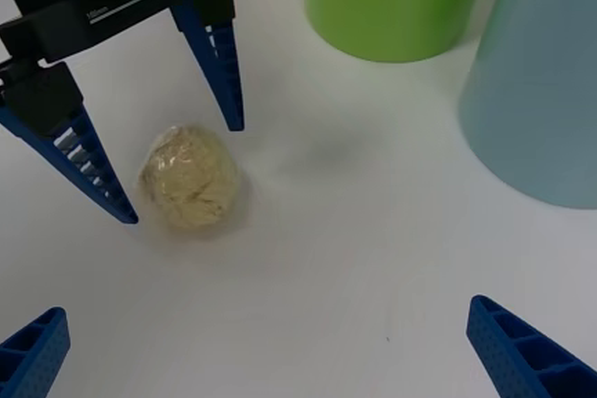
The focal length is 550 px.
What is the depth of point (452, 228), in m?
0.37
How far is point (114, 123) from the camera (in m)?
0.42
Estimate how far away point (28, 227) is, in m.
0.37
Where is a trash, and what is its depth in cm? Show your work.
Location: (192, 180)
Opposite edges: (153, 206), (229, 154)
Apparent size = √((229 - 153)² + (206 - 154)²) = 92 px
True size ≈ 5.9 cm
Distance from the camera = focal length · true size / apparent size = 550 · 5.9 / 92 = 35.3 cm
